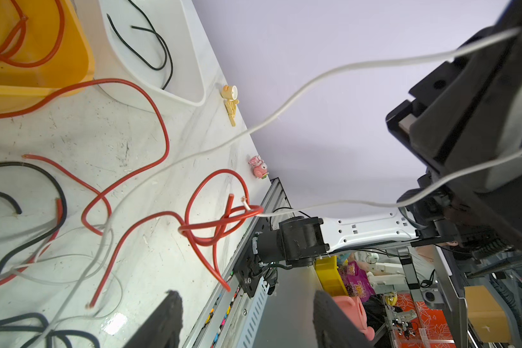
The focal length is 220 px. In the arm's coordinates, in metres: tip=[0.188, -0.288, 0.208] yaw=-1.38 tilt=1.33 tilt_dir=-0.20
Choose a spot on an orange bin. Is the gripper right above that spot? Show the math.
Orange bin: pixel (9, 89)
Going straight down, the gripper lands at: (52, 332)
Error right in the image ≈ -0.108 m
Error up in the image ≈ 0.119 m
Image right, in the arm's axes = (cos(yaw), sin(yaw)) = (cos(-1.38), sin(-1.38)) = (0.190, -0.982)
Image up, in the arm's axes = (-sin(yaw), cos(yaw)) = (0.982, 0.190)
Move = error right × image right + error up × image up = -0.108 × (0.190, -0.982) + 0.119 × (0.982, 0.190) = (0.096, 0.129) m
New position = tip + move = (0.188, -0.288) + (0.096, 0.129) = (0.284, -0.159) m
Length of the move = √(0.096² + 0.129²) = 0.161 m
Lined up (within 0.02 m)? 0.161 ≥ 0.02, so no
